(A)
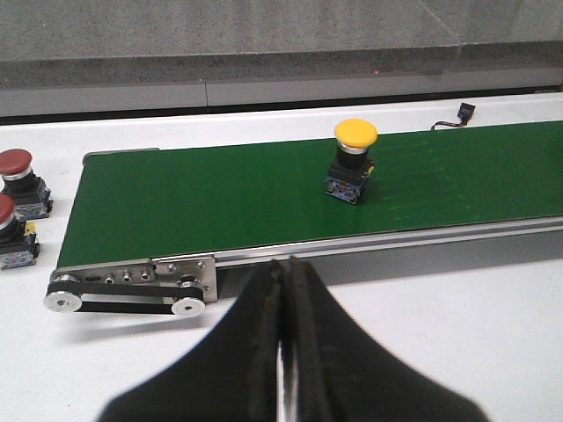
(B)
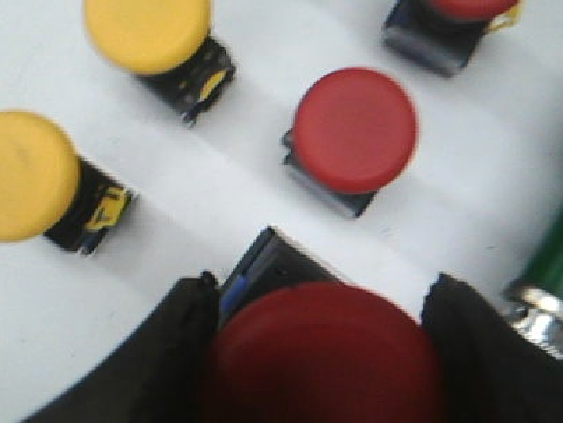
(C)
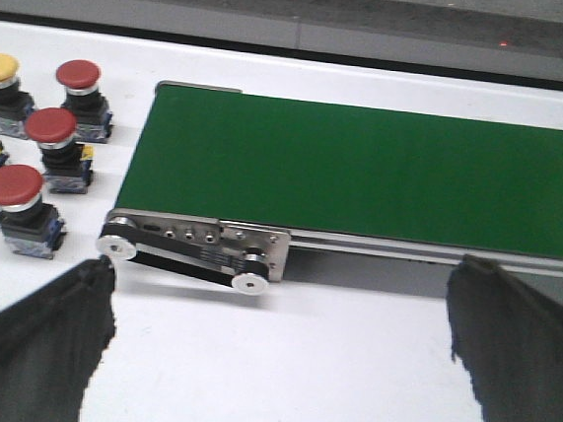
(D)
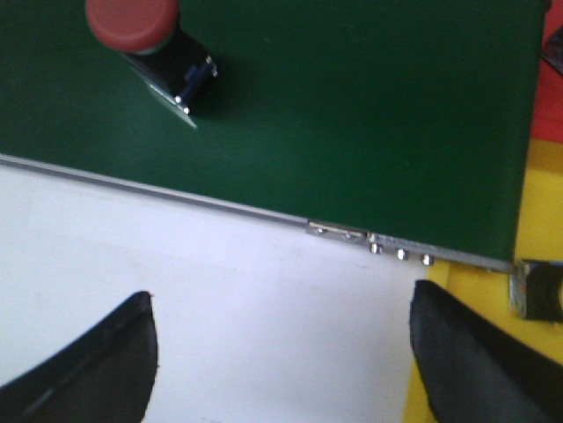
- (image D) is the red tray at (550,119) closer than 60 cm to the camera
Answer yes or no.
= yes
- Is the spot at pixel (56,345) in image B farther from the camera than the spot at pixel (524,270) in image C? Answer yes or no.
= no
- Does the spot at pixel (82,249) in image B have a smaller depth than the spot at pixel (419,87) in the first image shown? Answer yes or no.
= yes
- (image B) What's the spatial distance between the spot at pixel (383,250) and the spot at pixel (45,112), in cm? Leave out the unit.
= 14.7
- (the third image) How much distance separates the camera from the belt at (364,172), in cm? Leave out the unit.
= 39.2
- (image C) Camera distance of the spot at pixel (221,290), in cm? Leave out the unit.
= 39.0
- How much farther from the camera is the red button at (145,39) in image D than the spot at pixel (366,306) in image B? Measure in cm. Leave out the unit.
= 7.1
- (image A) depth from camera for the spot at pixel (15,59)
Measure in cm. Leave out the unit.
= 54.9
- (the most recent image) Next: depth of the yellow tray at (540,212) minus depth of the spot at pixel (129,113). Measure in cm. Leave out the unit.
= 4.9
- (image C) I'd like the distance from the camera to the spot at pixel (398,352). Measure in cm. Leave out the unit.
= 37.5
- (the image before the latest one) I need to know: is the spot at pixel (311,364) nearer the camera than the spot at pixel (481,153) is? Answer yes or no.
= yes
